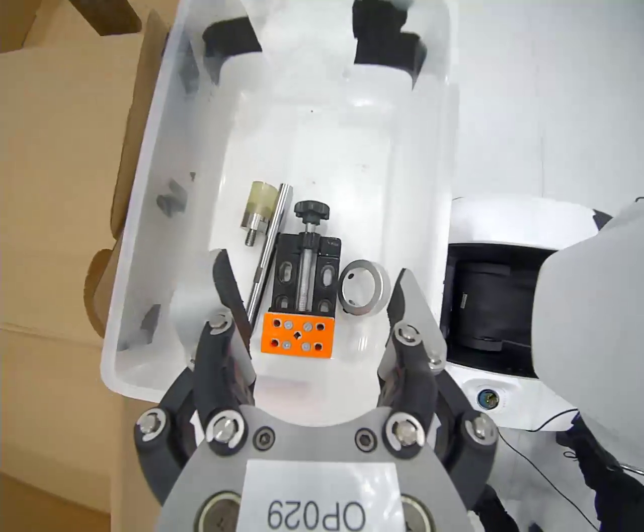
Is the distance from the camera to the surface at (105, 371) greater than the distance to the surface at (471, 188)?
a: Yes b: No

b

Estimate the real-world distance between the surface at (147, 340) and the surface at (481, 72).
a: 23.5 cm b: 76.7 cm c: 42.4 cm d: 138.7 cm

d

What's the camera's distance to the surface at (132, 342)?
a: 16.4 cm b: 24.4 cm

a

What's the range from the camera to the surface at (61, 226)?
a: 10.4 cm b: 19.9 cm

b

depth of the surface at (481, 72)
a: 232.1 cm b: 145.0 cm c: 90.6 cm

c

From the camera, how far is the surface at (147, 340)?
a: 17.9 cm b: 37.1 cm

a

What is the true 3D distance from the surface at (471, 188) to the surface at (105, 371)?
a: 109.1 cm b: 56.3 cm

a

